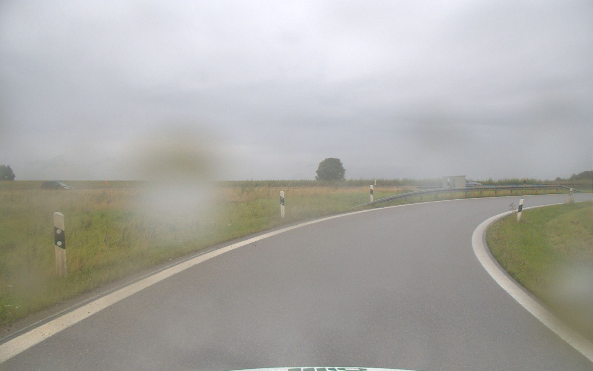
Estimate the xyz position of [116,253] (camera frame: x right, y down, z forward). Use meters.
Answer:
(-3.39, 1.23, 9.16)

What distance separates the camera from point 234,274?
25.6 ft

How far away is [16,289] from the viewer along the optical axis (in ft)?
21.1

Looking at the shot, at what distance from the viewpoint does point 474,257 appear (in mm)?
10505

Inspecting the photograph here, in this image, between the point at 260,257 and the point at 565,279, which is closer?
the point at 565,279

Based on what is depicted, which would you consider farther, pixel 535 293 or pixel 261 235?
pixel 261 235

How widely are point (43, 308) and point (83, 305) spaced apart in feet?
2.63

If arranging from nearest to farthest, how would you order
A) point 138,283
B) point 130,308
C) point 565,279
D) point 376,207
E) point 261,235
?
point 130,308
point 138,283
point 565,279
point 261,235
point 376,207

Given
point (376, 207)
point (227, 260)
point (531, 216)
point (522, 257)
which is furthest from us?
point (376, 207)

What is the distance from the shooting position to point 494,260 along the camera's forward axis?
10.2m

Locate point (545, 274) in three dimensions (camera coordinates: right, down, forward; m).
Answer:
(4.17, 1.49, 8.52)

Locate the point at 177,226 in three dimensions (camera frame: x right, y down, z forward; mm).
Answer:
(-3714, 1254, 14950)

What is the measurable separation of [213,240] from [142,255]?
9.27 feet

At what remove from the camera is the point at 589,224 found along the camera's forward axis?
15.2 metres

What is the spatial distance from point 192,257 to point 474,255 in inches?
231

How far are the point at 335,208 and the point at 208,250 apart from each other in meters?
11.5

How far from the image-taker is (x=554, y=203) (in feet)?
86.6

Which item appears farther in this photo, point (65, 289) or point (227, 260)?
point (227, 260)

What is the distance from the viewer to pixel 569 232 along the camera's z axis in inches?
589

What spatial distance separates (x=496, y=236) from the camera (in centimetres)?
1369

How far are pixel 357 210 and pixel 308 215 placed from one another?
373cm

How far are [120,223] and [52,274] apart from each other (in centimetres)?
847

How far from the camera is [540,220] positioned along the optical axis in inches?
761
